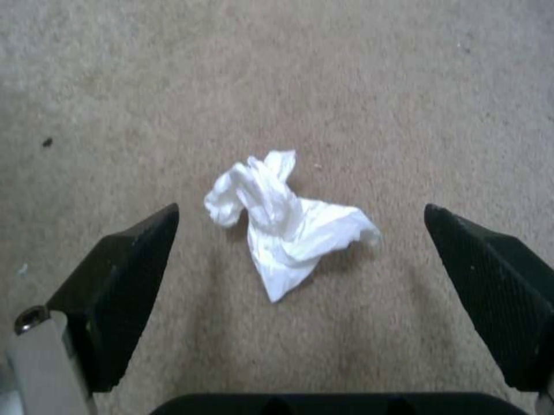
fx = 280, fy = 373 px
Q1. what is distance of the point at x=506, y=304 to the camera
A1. I'd estimate 82 millimeters.

